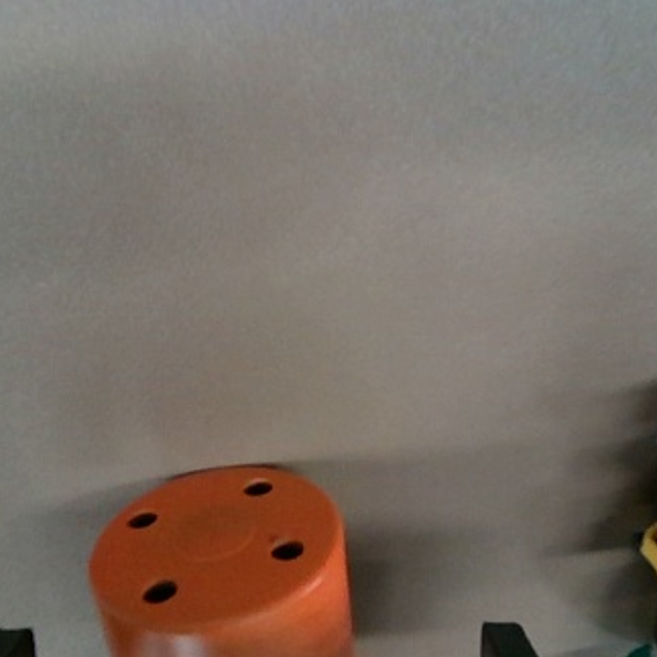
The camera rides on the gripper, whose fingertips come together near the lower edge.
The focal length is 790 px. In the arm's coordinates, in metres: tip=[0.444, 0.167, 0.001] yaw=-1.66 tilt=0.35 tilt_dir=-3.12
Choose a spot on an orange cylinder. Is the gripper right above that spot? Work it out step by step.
Orange cylinder: pixel (245, 645)
Going straight down, the gripper lands at: (261, 646)
Gap right in the image ≈ -0.002 m
Gap up in the image ≈ 0.029 m
Image right, in the arm's axes = (cos(yaw), sin(yaw)) = (cos(-1.66), sin(-1.66)) = (-0.089, -0.996)
Image up, in the arm's axes = (-sin(yaw), cos(yaw)) = (0.996, -0.089)
Move = gap right × image right + gap up × image up = -0.002 × (-0.089, -0.996) + 0.029 × (0.996, -0.089) = (0.029, -0.001) m
Goal = tip + move = (0.444, 0.167) + (0.029, -0.001) = (0.473, 0.166) m
Length of the move = √(0.029² + (-0.001)²) = 0.029 m
Lined up (within 0.02 m)? 0.029 ≥ 0.02, so no
